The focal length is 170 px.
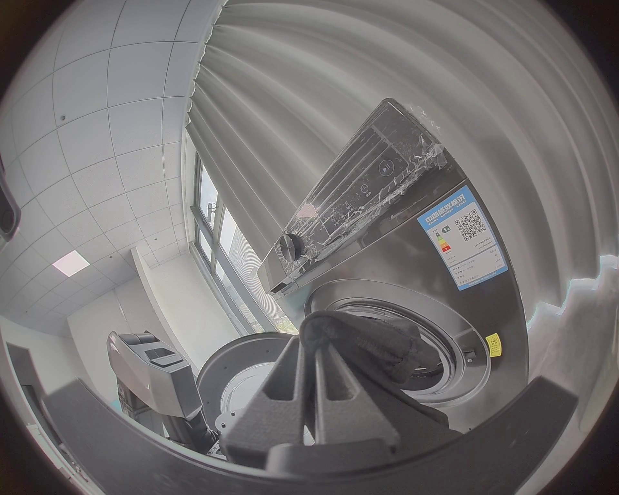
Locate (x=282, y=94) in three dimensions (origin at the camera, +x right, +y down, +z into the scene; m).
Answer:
(-0.138, -0.782, 0.664)

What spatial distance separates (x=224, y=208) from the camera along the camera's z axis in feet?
6.579

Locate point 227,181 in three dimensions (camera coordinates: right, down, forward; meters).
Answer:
(-0.634, -0.506, 1.155)

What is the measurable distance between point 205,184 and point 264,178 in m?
1.871

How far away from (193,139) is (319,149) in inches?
61.55

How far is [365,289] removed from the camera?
0.278m

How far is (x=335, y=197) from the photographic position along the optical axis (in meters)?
0.232

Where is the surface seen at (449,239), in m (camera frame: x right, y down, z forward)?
(0.156, -0.008, 0.154)

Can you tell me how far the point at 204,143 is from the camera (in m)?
1.204

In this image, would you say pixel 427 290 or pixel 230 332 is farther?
pixel 230 332

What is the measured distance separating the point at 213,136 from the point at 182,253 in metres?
3.390

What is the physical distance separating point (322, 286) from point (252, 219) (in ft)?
3.007

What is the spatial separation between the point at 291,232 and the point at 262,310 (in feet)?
8.624

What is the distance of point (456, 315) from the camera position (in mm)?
177

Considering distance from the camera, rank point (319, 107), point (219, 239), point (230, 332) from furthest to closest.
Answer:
point (230, 332), point (219, 239), point (319, 107)

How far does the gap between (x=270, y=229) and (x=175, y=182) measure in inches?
86.09

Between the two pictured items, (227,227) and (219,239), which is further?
(219,239)

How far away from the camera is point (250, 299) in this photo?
8.560 feet

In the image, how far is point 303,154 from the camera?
0.731 metres

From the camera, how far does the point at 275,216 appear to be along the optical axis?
0.972 meters

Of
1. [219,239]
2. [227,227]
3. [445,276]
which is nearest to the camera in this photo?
[445,276]

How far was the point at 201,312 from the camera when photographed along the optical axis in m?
3.027

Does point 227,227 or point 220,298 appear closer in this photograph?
point 227,227
